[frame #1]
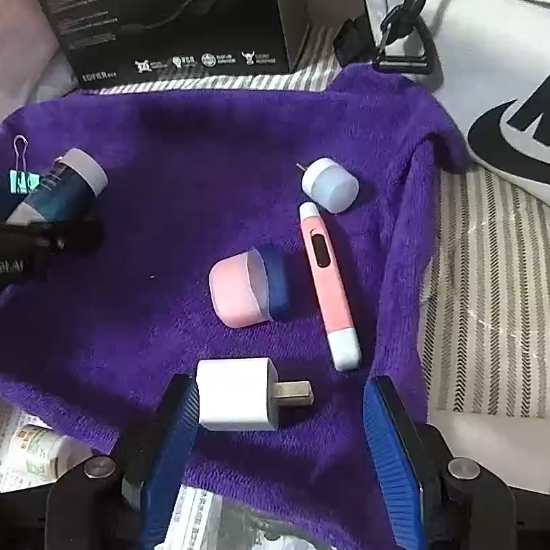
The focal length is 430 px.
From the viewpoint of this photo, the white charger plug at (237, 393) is 6.1 in away.
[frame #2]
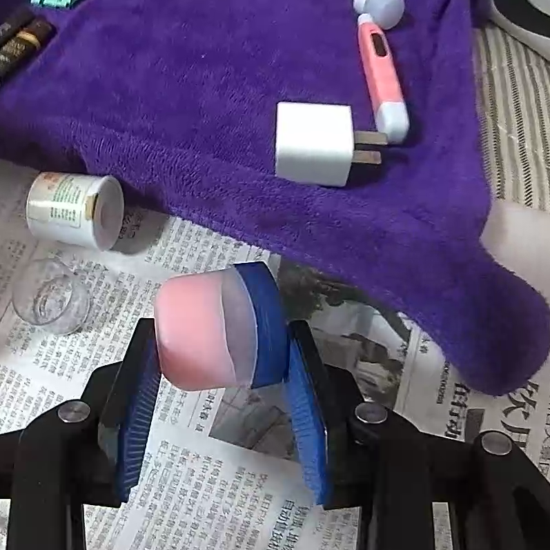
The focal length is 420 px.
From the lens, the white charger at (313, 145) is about 5.9 in away.
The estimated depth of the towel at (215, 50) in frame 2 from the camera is 8.6 in.
